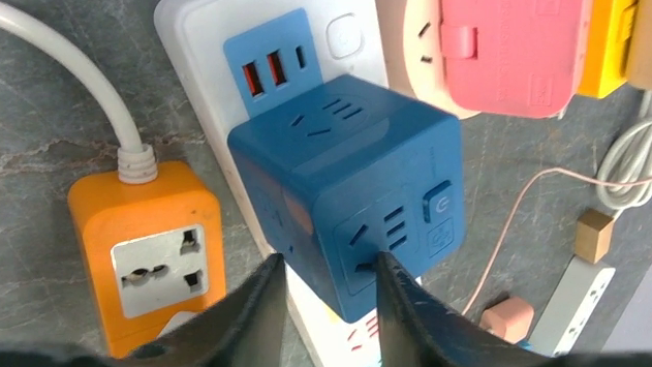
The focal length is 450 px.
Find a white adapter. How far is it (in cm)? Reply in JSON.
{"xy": [587, 277], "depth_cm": 47.7}
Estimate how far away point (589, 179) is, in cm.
40.3
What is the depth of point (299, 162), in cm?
13.6
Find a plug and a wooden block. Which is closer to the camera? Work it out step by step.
Plug: pixel (146, 224), depth ≈ 15.8 cm
Wooden block: pixel (593, 222), depth ≈ 44.6 cm
Depths: 15.8 < 44.6
Closer: plug
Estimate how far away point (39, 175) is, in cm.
16.1
